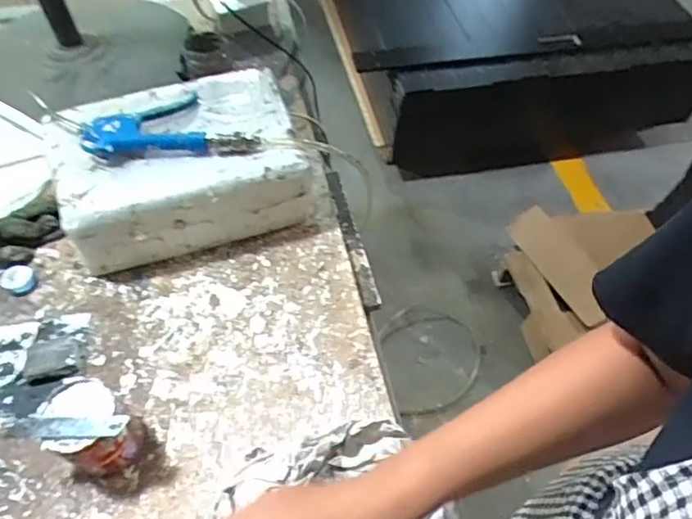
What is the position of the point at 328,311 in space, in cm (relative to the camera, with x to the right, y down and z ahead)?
(-1.9, 5.7, 62.7)

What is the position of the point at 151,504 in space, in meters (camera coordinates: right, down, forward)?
(-0.174, 0.220, 0.512)

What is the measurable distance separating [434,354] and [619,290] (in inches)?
49.77

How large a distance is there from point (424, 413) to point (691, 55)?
1573 mm

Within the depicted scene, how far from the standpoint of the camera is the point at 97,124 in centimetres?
65.7

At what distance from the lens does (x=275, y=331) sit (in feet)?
2.019

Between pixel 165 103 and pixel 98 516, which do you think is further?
pixel 165 103

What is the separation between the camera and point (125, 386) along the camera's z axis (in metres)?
0.586

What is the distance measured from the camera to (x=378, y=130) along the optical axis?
7.027 ft

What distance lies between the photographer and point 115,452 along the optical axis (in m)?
0.504

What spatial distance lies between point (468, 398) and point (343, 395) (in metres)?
1.057

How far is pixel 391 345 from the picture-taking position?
161.1 cm

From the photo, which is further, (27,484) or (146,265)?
(146,265)

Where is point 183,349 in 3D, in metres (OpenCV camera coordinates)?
(-0.173, 0.097, 0.611)

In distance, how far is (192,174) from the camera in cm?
64.2

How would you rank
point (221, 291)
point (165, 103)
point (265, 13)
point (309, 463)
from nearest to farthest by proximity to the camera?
1. point (309, 463)
2. point (221, 291)
3. point (165, 103)
4. point (265, 13)

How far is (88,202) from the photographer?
1.998 feet

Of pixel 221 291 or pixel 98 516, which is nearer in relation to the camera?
pixel 98 516

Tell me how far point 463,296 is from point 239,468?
133.9 centimetres

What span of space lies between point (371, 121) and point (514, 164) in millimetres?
565

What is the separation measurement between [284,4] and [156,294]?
70.4 cm

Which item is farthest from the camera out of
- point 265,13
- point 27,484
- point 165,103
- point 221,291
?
point 265,13

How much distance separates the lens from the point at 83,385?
0.502 meters
